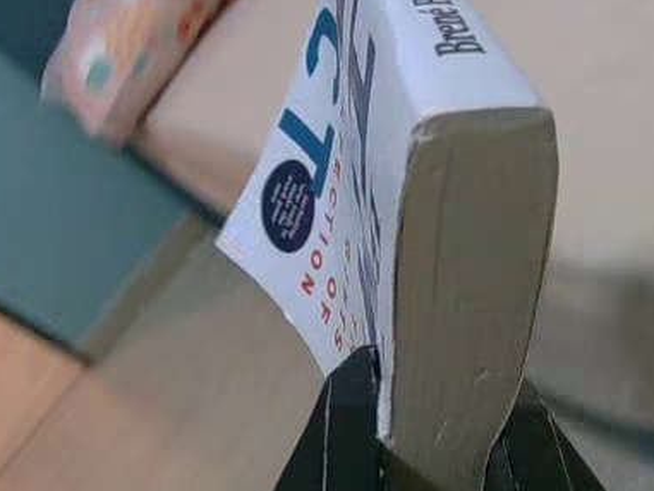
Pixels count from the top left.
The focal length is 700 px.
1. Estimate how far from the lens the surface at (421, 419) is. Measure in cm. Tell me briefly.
7.1 cm from the camera.
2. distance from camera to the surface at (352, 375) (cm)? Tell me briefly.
About 8.4 cm from the camera.
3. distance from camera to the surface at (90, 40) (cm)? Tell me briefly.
Somewhere near 107.5 cm.
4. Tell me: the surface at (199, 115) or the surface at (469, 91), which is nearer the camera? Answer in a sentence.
The surface at (469, 91) is nearer the lens.
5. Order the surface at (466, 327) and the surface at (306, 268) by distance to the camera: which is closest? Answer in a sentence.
Pretty sure it's the surface at (466, 327).
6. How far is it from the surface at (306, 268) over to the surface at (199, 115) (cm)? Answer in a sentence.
It comes to 69.6 cm.
